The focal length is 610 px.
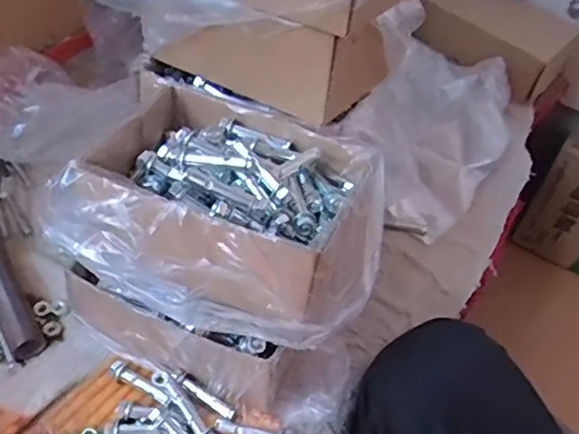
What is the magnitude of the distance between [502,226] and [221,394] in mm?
367

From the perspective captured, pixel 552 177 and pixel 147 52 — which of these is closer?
pixel 147 52

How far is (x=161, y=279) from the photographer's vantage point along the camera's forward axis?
367mm

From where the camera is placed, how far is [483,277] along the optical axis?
24.08 inches

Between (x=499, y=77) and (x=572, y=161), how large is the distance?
266 millimetres

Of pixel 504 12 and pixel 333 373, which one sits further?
pixel 504 12

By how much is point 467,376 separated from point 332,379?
9.6 centimetres

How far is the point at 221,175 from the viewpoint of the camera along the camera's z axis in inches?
16.56

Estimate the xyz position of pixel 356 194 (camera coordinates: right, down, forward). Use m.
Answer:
(0.045, -0.016, 0.413)

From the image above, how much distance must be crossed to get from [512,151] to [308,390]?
0.405 metres

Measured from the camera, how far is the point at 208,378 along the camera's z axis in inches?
17.90

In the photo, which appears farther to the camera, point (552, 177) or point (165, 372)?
point (552, 177)

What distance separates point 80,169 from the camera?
1.263 ft

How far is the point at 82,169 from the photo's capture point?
1.259 ft

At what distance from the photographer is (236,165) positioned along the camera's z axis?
0.411 metres

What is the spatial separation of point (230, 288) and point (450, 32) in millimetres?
576

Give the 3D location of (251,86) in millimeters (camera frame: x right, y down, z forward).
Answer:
(-30, -101, 468)

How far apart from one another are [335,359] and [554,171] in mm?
635

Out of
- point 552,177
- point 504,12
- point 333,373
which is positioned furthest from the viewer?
point 552,177

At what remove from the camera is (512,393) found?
42.8 centimetres

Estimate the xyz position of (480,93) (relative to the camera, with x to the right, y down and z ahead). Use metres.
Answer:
(0.219, -0.141, 0.696)

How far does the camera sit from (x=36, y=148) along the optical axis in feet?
2.038

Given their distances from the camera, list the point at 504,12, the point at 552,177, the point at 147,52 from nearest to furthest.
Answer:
the point at 147,52, the point at 504,12, the point at 552,177
